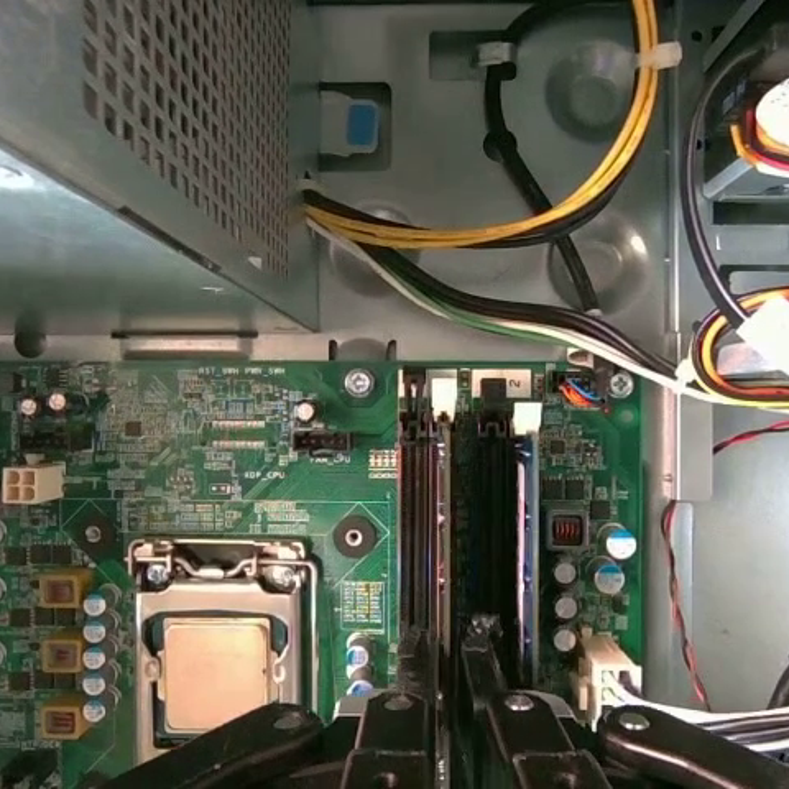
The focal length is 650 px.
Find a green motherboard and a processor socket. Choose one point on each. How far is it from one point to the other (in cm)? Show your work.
Green motherboard: at (48, 485), depth ≈ 18.0 cm
Processor socket: at (227, 620), depth ≈ 17.9 cm
Offset in the image plane ≈ 6.2 cm
Depth offset = 18.0 − 17.9 = 0.1 cm
Straight-line distance = √(offset in the image plane² + depth offset²) = √(6.2² + 0.1²) = 6.2 cm
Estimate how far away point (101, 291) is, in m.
0.122
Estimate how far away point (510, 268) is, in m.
0.189
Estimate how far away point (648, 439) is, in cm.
18.8
